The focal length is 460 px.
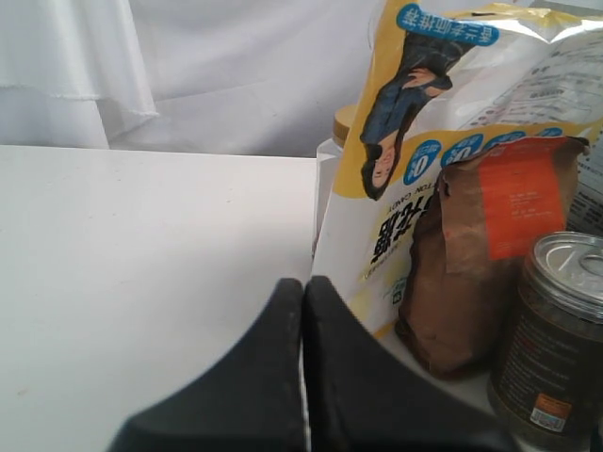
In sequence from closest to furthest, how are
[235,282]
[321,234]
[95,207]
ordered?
[321,234] < [235,282] < [95,207]

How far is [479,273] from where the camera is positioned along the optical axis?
0.939 feet

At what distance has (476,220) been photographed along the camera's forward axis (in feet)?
0.92

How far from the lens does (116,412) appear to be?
316 millimetres

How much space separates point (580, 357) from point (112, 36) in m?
0.62

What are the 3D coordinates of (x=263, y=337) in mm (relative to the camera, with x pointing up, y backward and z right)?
(-24, -84, -7)

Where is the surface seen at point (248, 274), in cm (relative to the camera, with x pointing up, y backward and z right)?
(-6.5, -43.5, -4.8)

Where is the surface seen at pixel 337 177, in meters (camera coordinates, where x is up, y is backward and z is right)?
(0.013, -0.216, 0.018)

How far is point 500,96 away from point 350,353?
0.20 metres

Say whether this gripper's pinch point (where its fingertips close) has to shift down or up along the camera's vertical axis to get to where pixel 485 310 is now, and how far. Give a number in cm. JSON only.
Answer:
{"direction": "down", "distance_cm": 3.6}

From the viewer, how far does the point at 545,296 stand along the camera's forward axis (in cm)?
25.3

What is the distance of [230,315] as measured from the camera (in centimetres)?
39.0

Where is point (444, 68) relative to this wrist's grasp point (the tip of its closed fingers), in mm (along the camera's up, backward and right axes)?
(92, -86, 62)

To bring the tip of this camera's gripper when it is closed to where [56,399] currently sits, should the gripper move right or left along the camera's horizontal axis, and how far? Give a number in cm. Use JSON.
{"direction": "left", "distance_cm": 17.0}

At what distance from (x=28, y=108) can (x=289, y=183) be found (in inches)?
16.14

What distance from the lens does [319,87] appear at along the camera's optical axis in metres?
0.68

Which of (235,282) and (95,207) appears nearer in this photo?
(235,282)

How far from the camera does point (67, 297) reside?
0.41 m

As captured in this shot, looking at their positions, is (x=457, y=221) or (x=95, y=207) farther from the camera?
(x=95, y=207)

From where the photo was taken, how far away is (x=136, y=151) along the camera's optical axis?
2.248ft

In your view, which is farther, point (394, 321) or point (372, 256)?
point (394, 321)

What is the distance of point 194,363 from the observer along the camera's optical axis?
13.76 inches

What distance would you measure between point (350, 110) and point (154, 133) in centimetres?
46.6

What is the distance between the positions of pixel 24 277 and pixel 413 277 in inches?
13.73

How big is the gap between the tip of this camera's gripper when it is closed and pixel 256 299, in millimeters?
293

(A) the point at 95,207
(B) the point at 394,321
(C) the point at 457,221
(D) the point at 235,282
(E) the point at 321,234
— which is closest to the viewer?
(E) the point at 321,234

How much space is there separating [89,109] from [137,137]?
3.06 inches
